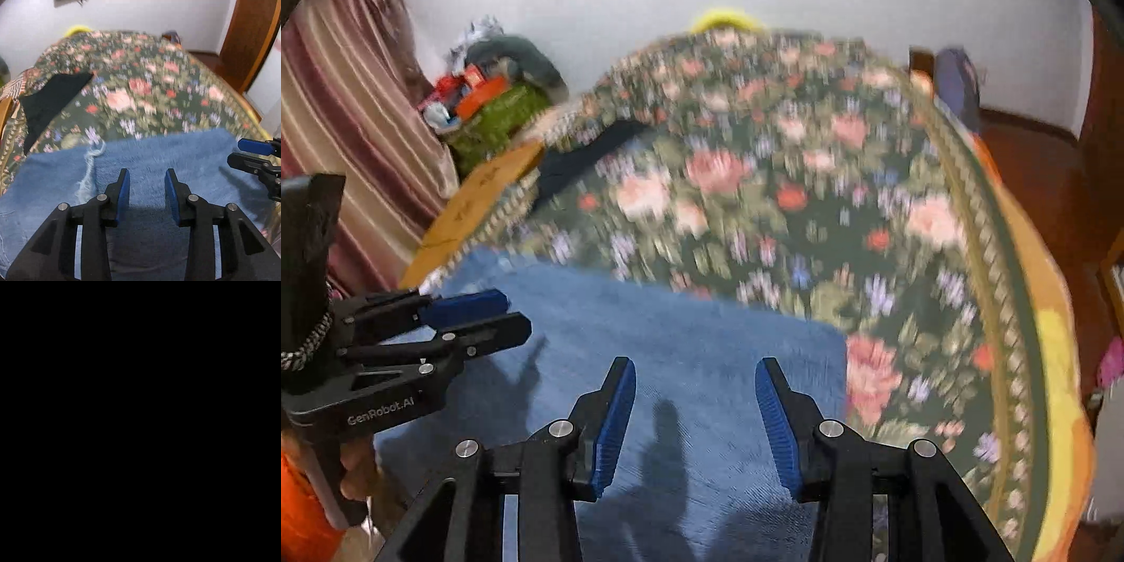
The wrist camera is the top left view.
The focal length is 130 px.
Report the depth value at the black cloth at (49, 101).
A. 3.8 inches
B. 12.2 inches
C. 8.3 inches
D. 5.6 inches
B
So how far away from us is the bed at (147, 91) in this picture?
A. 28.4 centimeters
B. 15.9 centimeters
A
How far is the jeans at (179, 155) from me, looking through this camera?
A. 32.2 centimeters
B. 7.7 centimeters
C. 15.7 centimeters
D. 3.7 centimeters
C
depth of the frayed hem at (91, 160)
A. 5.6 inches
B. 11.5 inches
A
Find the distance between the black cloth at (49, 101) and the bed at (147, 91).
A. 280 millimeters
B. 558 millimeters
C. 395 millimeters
A
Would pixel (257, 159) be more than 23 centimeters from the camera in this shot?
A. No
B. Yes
A
